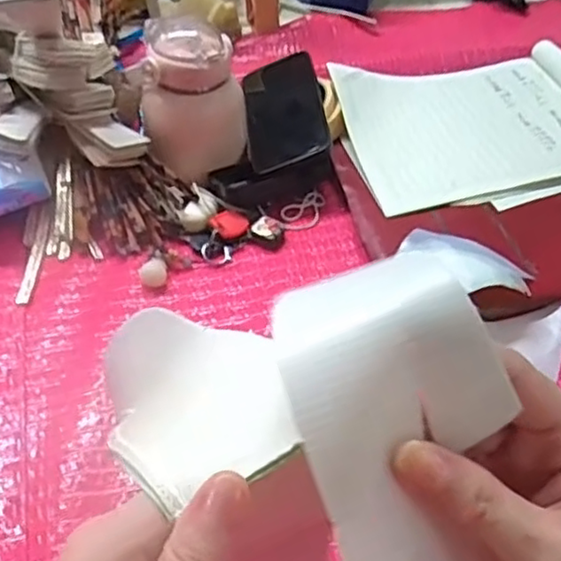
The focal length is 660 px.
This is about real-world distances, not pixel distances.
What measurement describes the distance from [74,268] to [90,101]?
145 mm

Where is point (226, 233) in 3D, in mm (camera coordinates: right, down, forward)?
(-46, -40, 582)

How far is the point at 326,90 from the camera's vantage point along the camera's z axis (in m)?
0.670

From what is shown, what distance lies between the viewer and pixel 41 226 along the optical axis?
598 millimetres

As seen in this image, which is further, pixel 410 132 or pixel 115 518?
pixel 410 132

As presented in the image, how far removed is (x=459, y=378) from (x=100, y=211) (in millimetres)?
472

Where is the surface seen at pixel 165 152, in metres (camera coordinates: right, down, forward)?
(-0.102, -0.113, 0.612)

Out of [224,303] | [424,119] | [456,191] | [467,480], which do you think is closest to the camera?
[467,480]

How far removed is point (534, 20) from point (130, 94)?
499 millimetres

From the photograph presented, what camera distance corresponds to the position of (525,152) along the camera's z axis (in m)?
0.647

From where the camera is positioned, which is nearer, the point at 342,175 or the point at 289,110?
the point at 342,175

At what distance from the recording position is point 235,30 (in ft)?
2.456

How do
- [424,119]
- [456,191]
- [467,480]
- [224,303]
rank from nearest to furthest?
[467,480]
[224,303]
[456,191]
[424,119]

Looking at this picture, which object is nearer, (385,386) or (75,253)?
(385,386)

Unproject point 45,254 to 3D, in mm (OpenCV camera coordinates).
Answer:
(-201, -21, 582)

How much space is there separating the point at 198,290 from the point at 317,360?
1.274 ft

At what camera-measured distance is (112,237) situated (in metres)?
0.586

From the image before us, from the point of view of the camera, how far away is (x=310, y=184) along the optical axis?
64.8cm

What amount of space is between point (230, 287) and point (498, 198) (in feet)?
0.847

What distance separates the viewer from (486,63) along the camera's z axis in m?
0.752

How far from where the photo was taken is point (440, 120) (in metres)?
0.681

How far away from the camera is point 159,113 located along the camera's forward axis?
0.606m

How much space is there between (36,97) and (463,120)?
0.404m
